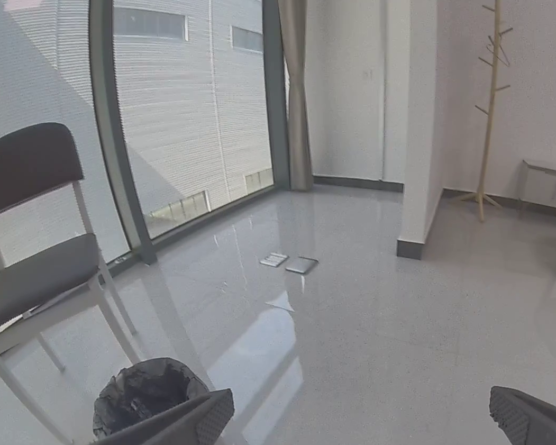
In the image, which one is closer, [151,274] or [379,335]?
[379,335]

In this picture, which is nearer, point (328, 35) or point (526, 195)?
point (526, 195)

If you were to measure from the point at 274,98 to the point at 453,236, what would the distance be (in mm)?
1930

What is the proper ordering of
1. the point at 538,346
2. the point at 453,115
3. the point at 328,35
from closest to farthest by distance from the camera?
the point at 538,346
the point at 453,115
the point at 328,35

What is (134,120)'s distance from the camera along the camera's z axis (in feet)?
5.195

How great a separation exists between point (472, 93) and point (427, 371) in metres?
2.143

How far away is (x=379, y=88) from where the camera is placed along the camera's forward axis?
7.180ft

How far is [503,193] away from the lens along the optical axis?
5.859ft

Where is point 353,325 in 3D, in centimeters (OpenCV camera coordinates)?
(25.8, 36.7, 90.5)

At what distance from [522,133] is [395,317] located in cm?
193.3

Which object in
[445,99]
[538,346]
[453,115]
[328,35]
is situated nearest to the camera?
[538,346]

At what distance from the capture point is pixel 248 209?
228.0cm

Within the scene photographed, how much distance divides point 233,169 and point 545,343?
231.6 cm

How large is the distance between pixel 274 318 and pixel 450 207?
1738mm

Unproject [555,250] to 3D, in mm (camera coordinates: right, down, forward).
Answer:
(1655, 123, 1092)

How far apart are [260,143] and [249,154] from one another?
0.173m

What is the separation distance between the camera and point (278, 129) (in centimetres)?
253.6

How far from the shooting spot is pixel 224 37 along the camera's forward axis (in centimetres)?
199.2

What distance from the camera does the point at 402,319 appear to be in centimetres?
88.1

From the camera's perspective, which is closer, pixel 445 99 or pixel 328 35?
pixel 445 99

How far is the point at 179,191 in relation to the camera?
1.918 meters

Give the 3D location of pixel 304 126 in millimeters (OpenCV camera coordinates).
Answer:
(212, -867, 2448)

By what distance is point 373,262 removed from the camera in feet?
4.228
